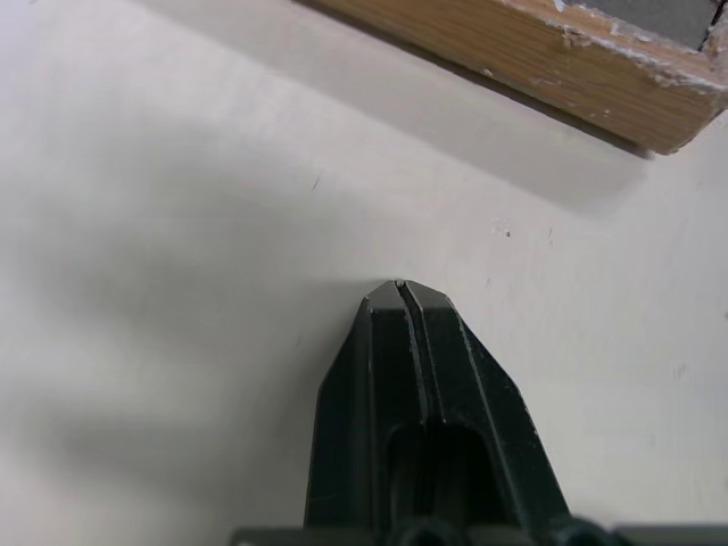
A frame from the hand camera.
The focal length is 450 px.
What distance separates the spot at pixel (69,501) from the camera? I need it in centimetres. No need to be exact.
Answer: Approximately 9 centimetres.
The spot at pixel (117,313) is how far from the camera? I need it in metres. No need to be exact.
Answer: I'd say 0.10 metres.
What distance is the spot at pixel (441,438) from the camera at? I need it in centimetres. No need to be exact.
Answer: Estimated at 6 centimetres.
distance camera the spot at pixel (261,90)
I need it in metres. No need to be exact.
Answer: About 0.12 metres.
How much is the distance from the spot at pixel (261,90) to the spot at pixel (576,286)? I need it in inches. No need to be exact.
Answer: Around 4 inches, point to point.
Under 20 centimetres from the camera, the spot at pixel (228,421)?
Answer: yes
